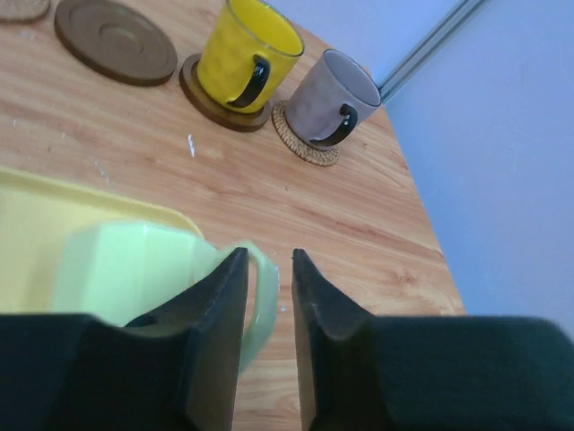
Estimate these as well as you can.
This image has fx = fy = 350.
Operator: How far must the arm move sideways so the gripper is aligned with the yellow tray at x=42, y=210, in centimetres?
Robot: 14.6cm to the left
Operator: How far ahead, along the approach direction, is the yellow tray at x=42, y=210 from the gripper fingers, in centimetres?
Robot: roughly 6.1cm
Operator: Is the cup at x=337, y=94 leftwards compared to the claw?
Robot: nope
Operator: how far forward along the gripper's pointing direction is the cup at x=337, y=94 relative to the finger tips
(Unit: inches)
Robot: roughly 10.1in
